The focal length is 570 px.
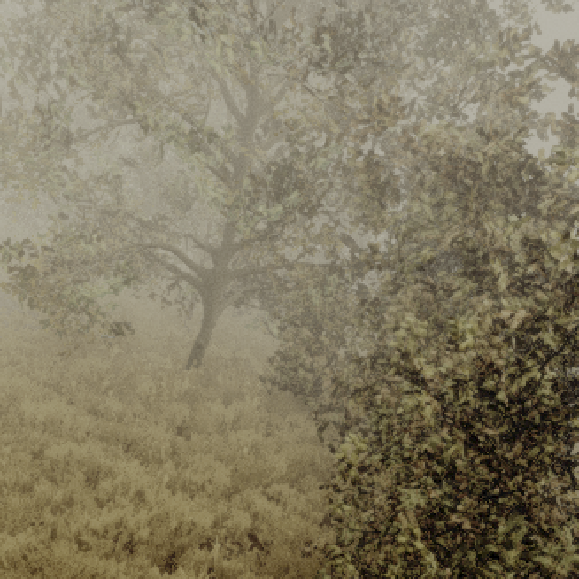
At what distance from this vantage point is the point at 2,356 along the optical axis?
9.91 meters

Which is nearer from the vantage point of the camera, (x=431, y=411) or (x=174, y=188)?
(x=431, y=411)

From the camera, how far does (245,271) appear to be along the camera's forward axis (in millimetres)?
11454

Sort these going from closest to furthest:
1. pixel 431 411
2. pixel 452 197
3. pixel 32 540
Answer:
pixel 431 411, pixel 32 540, pixel 452 197

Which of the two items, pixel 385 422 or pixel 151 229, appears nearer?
pixel 385 422

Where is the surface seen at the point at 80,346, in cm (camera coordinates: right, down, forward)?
(-415, 118, 1105)

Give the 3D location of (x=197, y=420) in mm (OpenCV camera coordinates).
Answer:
(-1558, 2252, 9289)

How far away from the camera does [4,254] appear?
349 inches

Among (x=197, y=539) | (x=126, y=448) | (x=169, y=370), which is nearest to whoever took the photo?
(x=197, y=539)

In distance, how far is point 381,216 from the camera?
7147 mm

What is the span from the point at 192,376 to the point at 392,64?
19.7 feet

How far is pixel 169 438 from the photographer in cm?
784

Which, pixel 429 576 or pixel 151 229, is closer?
pixel 429 576

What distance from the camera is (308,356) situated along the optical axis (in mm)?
10761

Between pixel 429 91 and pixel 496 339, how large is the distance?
293 inches

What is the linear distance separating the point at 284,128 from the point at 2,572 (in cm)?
920

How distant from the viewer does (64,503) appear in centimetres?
608

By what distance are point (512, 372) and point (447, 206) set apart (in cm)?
301

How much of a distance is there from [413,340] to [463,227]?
186 cm

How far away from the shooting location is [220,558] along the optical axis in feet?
18.5

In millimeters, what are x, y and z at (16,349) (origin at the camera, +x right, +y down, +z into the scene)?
(-5297, 1222, 10770)

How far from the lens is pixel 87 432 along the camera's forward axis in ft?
27.6

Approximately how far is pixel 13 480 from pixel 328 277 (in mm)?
6626
